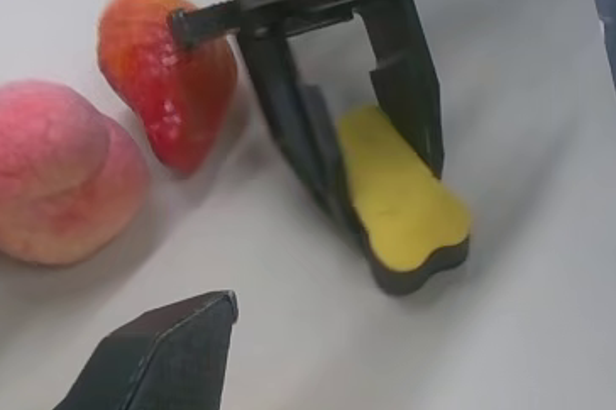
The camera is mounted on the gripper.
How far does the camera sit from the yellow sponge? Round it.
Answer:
9 in
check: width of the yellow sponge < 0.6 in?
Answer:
no
